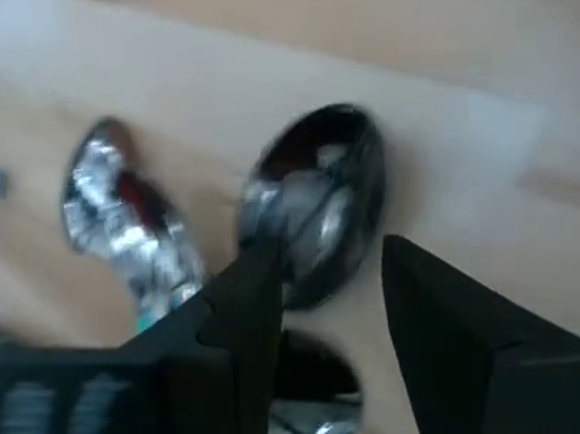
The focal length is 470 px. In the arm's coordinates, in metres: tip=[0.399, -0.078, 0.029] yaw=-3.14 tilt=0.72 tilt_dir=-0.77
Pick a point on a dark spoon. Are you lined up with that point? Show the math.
Dark spoon: at (313, 204)
Where the gripper would land, going straight down: (349, 255)
Gap right in the image ≈ -0.008 m
Gap up in the image ≈ 0.013 m
Image right, in the arm's axes = (cos(yaw), sin(yaw)) = (cos(-3.14), sin(-3.14)) = (-1.000, -0.002)
Image up, in the arm's axes = (-sin(yaw), cos(yaw)) = (0.002, -1.000)
Move = gap right * image right + gap up * image up = -0.008 * (-1.000, -0.002) + 0.013 * (0.002, -1.000) = (0.008, -0.013) m
New position = tip + move = (0.399, -0.078) + (0.008, -0.013) = (0.407, -0.091) m
Length of the move = sqrt(0.008^2 + (-0.013)^2) = 0.015 m
Lined up (within 0.02 m)? 0.015 < 0.02, so yes
